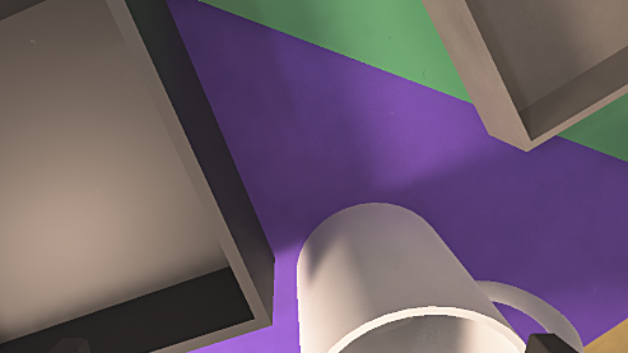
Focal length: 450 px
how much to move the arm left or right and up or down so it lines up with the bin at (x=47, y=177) Move 0.123 meters left and 0.004 meters up.
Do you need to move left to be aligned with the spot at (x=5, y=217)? Yes.
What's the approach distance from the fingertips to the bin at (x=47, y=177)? Close to 0.132 meters.
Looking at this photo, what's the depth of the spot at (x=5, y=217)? That's 0.234 meters.
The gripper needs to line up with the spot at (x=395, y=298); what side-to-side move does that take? 0.032 meters right to line up with the spot at (x=395, y=298).
